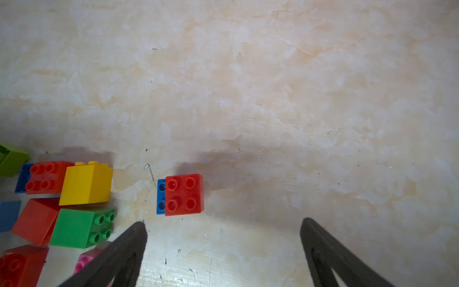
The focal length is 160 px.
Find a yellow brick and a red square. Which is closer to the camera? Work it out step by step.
Yellow brick: at (85, 183), depth ≈ 17.6 cm
Red square: at (183, 194), depth ≈ 14.4 cm
Comparison: 14.4 < 17.6
Closer to the camera: red square
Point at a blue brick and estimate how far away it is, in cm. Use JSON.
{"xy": [161, 196], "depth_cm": 16.2}
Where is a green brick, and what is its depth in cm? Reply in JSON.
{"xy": [81, 229], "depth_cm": 16.3}
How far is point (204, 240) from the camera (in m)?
0.184
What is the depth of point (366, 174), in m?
0.197
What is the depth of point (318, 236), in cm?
7.9
